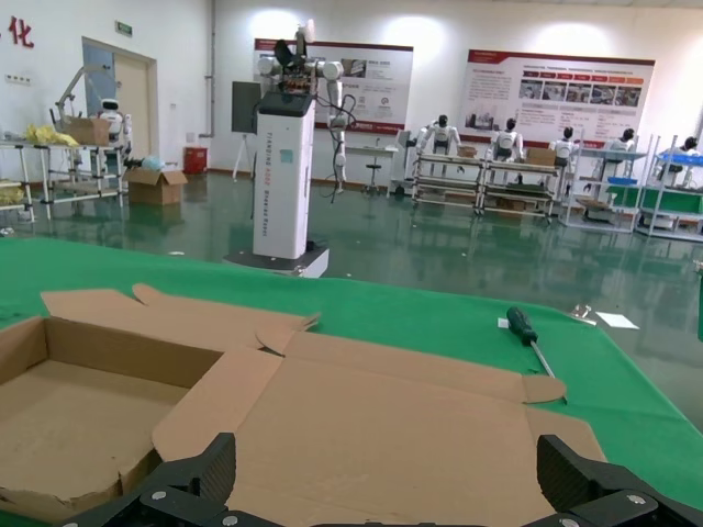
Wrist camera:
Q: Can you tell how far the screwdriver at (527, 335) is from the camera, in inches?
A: around 25.0in
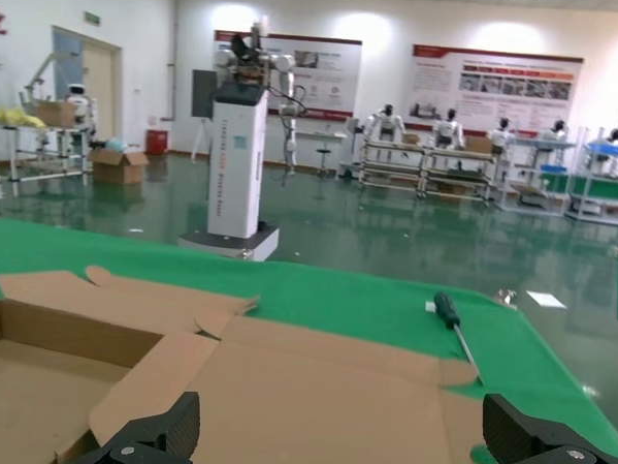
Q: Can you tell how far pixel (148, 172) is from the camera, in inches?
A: around 235.2in
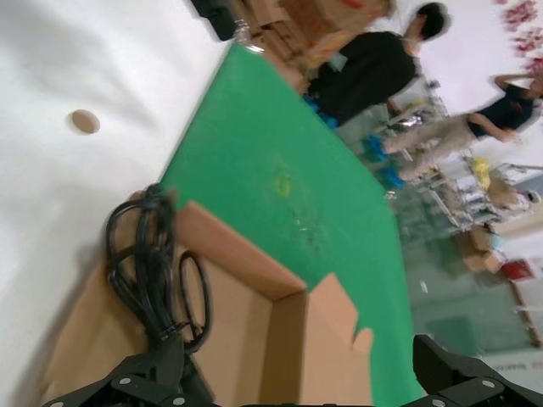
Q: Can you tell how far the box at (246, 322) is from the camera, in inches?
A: around 14.4in
